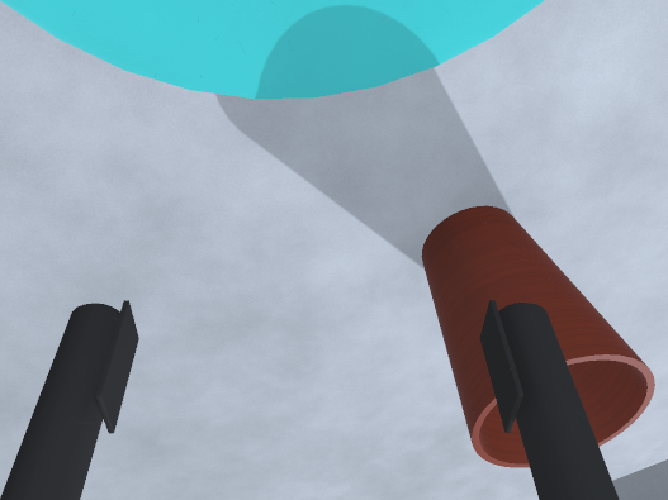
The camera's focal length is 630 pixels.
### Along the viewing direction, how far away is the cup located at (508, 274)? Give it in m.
Approx. 0.269 m.

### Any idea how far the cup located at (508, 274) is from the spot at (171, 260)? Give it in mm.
Approx. 152 mm.

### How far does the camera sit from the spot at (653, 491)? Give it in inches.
Approx. 100.4 in.

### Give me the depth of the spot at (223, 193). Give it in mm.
Approx. 277 mm.

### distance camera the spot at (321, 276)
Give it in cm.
Approx. 32.3 cm.

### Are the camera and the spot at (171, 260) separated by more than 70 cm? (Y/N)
N.

